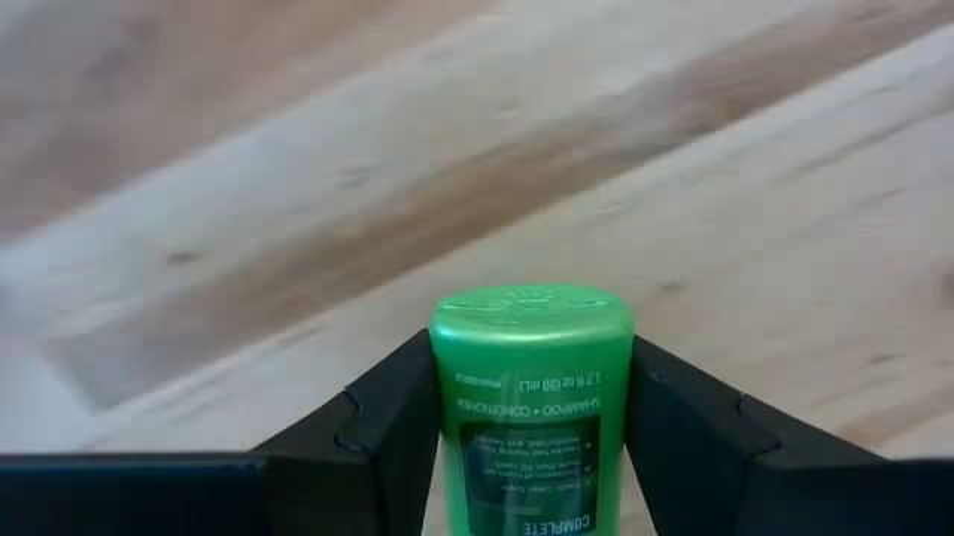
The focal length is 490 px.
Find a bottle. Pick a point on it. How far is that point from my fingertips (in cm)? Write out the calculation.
Where the fingertips would meet: at (525, 356), depth ≈ 11.0 cm
Bottle: at (531, 343), depth ≈ 8.1 cm
Ahead = object depth − fingertip depth = 8.1 − 11.0 = -2.9 cm
Right of the fingertips ≈ -0.2 cm
Down from the fingertips ≈ -0.7 cm
Total distance = √(ahead² + right² + down²) = √((-2.9)² + (-0.2)² + (-0.7)²) = 3.0 cm
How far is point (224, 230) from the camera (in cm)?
11.2
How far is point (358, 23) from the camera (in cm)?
10.3
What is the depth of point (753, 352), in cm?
12.9
